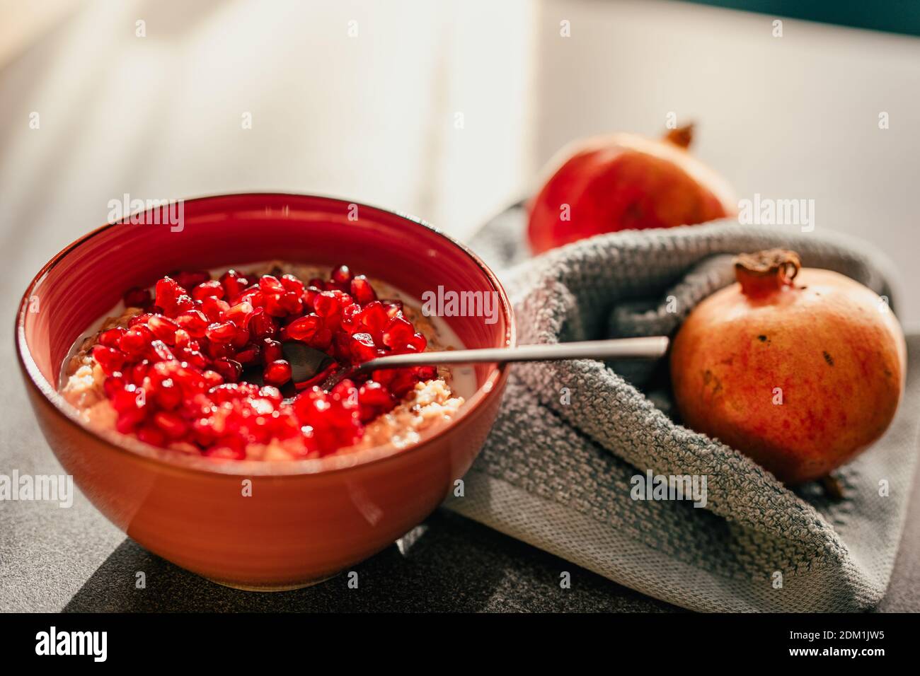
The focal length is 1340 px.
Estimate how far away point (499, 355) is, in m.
0.43
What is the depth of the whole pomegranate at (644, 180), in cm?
58.7
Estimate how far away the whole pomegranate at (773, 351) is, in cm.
48.7
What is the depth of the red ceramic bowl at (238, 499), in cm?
41.4
